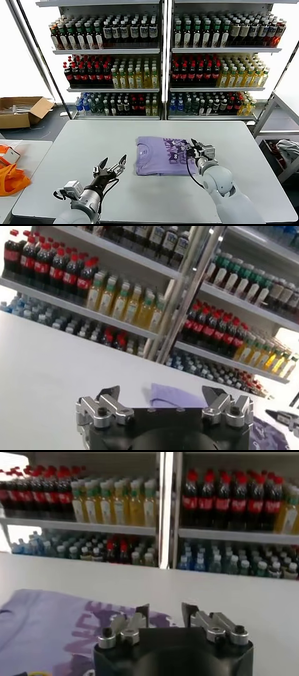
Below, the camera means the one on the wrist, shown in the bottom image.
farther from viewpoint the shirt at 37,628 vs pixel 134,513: Pixel 134,513.
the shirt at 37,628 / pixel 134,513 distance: 30.5 inches.
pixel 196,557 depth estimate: 41.9 inches.
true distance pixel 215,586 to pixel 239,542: 33.3 inches.
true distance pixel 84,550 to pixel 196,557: 23.9 inches.
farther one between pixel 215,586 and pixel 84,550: Pixel 84,550.
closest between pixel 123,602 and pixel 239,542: Pixel 123,602.
